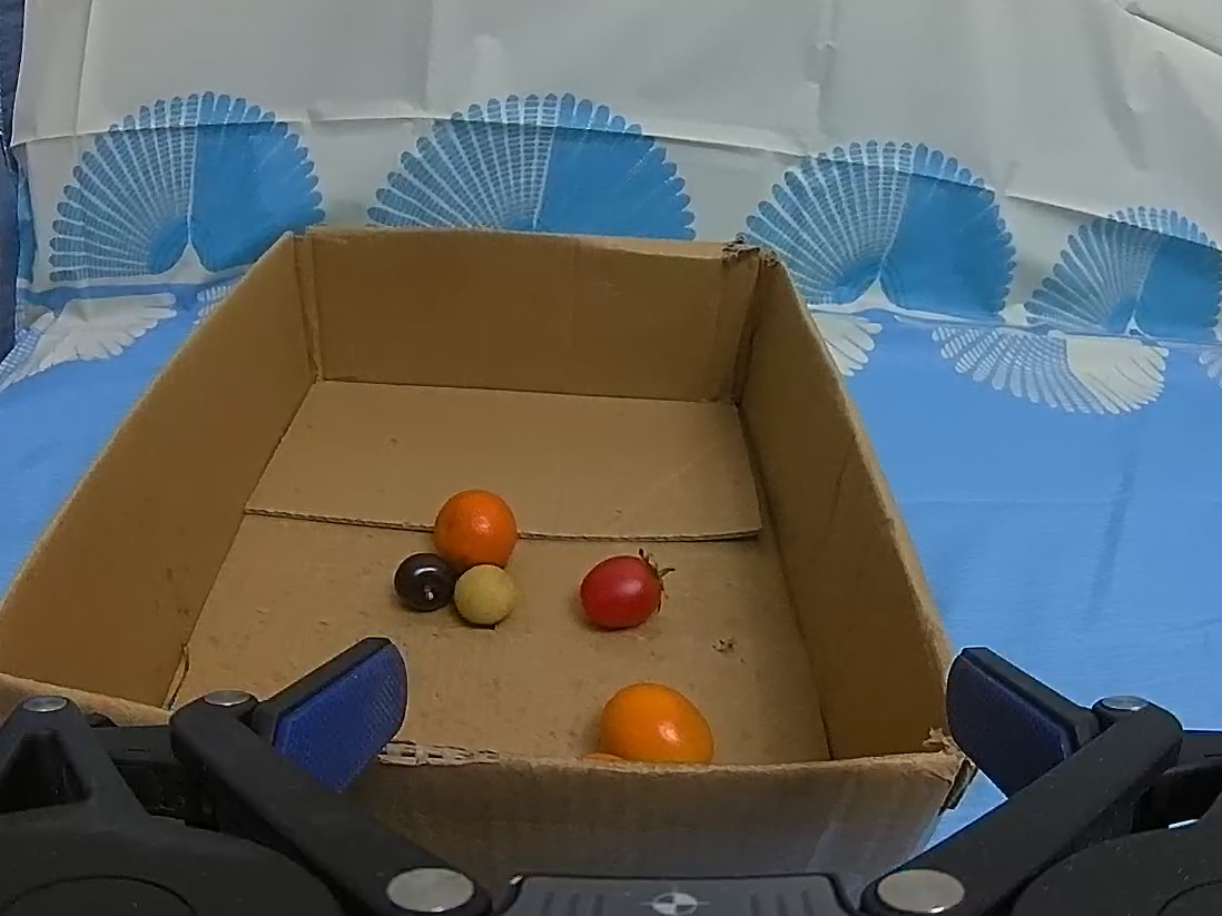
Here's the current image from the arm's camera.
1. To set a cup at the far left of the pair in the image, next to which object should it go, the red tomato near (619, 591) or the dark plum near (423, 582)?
the dark plum
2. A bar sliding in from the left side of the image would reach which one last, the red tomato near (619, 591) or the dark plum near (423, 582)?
the red tomato
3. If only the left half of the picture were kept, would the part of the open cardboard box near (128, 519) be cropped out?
no
